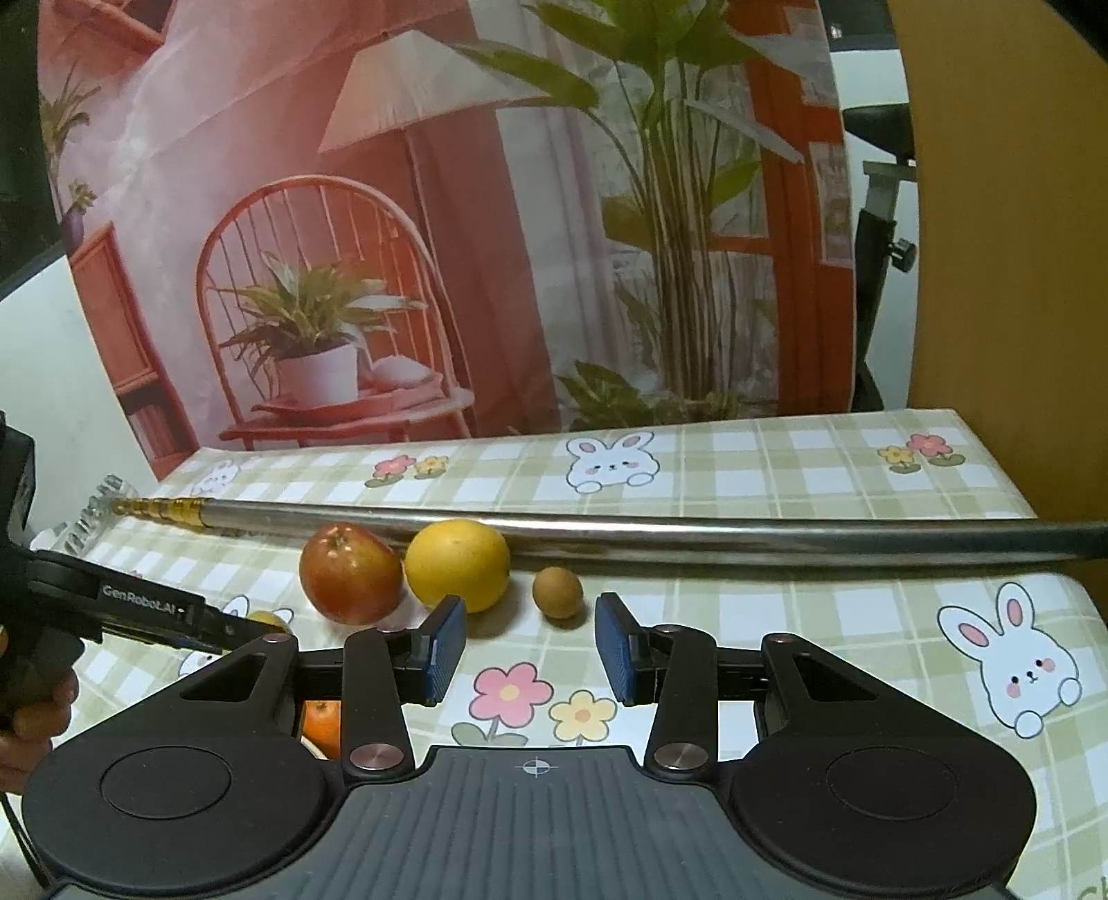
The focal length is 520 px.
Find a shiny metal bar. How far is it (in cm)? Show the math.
Location: (537, 536)
Edges: (648, 563), (649, 517)
Size in pixels = sqrt((649 - 648)^2 + (563 - 517)^2) = 46 px
Physical size ≈ 2.5 cm
Distance from the camera = focal length * physical size / size in pixels = 520 * 2.5 / 46 = 28.3 cm
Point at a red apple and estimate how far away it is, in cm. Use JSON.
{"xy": [352, 576], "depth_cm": 27.2}
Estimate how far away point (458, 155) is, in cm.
49.0
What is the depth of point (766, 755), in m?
0.055
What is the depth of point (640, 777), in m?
0.055
